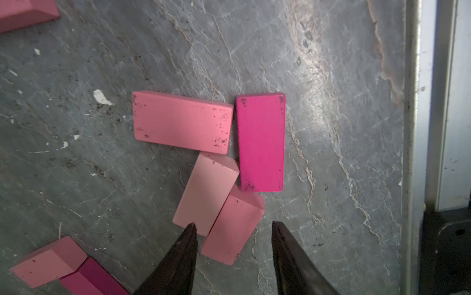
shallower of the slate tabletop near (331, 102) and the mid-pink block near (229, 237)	The slate tabletop.
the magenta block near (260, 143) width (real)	28 mm.
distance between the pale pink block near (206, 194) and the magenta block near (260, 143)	53 mm.
